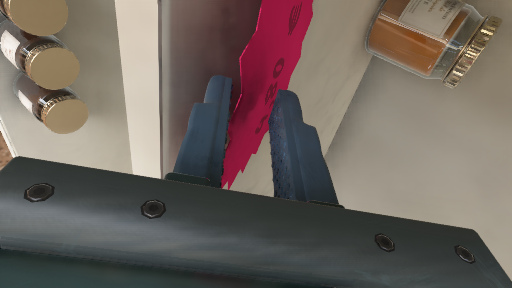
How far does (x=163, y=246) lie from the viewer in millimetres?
53

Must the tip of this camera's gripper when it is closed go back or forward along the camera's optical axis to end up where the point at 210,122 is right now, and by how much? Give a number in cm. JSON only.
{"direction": "back", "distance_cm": 4.3}

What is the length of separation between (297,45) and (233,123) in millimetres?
93

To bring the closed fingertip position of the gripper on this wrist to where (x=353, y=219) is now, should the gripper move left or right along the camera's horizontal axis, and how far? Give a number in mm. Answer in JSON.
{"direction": "right", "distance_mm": 25}

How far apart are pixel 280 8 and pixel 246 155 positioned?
0.325ft

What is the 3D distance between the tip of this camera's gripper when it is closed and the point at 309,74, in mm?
118

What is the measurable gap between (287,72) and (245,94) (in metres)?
0.082

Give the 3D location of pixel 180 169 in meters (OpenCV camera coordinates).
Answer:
(-0.022, 0.007, 0.086)

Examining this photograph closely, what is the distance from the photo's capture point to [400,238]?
0.225 ft

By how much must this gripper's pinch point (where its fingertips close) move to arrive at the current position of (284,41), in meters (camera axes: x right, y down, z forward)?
(0.018, -0.034, 0.011)

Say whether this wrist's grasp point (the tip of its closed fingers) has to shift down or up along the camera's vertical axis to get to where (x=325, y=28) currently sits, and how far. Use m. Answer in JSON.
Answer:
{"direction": "up", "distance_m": 0.066}

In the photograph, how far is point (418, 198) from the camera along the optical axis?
0.451 metres

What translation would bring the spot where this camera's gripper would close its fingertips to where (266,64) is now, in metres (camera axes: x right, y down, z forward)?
(0.008, -0.018, -0.003)

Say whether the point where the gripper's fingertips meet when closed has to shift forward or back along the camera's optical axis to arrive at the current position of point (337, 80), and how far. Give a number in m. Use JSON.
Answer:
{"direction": "forward", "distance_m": 0.171}

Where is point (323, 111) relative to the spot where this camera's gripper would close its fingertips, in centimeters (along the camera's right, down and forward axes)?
(8.1, -1.6, 19.4)

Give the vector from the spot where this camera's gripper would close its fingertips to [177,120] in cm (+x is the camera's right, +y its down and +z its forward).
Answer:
(-3.8, 1.0, 0.1)

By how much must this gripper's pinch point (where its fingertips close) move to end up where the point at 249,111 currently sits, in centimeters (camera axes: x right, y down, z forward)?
(-0.1, 0.5, 0.4)

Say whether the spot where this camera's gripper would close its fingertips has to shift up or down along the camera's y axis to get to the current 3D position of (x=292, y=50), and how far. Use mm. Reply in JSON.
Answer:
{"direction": "up", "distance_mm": 38}

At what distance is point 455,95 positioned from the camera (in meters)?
0.365

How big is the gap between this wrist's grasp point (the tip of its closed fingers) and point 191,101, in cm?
3.1
